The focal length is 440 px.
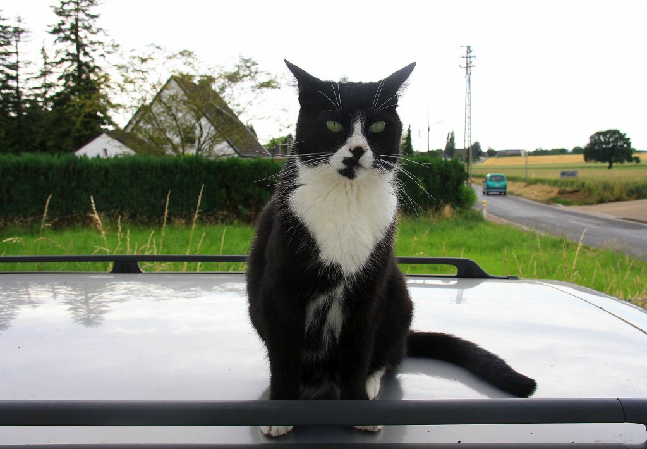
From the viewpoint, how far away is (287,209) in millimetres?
1251

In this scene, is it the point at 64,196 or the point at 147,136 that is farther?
the point at 147,136

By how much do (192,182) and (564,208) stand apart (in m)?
23.3

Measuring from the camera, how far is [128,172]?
11625 millimetres

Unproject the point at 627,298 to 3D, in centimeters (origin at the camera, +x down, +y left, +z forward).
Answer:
(66, -271, 393)

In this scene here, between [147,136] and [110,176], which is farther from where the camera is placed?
[147,136]

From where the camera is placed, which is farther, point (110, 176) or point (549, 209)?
point (549, 209)

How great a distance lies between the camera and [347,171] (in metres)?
1.24

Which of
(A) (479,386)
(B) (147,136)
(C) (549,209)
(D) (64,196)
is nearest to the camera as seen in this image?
(A) (479,386)

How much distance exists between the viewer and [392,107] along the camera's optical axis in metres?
1.43

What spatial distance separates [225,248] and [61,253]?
7.76 ft

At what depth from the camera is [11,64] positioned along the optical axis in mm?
27531

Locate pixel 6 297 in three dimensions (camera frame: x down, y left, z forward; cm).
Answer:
(27, 119, 165)

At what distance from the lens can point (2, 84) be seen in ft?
89.2

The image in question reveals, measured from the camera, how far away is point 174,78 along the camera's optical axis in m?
14.1

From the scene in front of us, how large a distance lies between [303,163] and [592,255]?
24.1 ft

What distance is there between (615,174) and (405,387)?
41.7m

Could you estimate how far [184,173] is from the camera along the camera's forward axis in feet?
39.1

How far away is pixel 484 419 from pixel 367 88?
98 centimetres

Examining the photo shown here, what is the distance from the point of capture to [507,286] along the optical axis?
193cm

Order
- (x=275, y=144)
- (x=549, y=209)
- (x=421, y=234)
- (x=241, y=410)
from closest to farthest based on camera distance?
(x=241, y=410), (x=275, y=144), (x=421, y=234), (x=549, y=209)

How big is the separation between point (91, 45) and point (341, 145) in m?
34.6

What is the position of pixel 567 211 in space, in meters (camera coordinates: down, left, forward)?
(-0.72, -13.46, 24.30)
